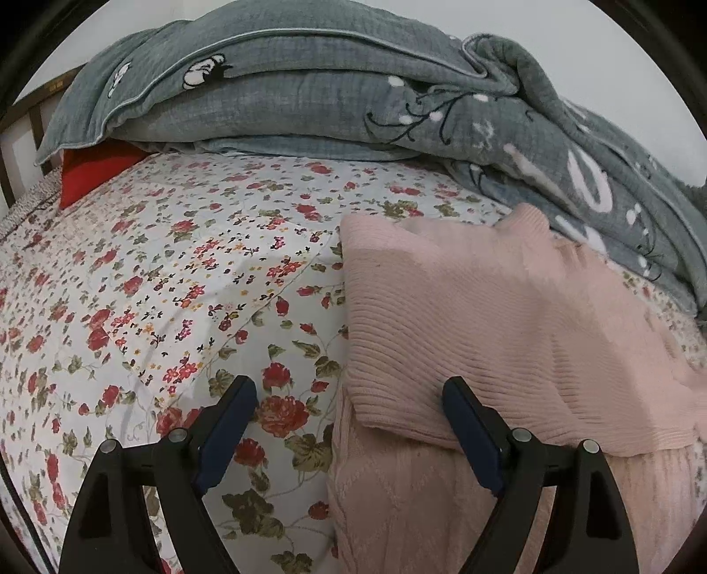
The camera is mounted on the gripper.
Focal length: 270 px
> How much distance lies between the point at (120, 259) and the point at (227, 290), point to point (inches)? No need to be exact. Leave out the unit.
6
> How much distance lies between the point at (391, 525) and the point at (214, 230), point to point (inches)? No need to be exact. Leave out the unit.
9
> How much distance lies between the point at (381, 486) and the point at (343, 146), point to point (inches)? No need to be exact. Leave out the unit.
14
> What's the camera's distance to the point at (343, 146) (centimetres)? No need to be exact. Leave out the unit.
31
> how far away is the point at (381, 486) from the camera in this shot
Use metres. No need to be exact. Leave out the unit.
0.09
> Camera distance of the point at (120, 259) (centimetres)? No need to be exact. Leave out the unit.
19
